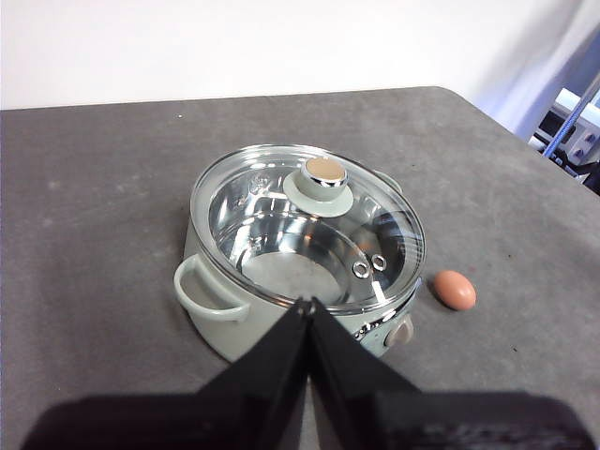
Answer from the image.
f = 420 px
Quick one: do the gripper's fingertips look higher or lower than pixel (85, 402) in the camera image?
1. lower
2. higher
2
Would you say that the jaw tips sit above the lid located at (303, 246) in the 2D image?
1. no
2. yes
1
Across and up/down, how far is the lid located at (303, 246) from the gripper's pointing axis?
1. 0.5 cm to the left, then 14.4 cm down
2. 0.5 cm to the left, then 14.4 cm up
1
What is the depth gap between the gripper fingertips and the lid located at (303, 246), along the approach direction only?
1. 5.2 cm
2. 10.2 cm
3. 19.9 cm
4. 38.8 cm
4
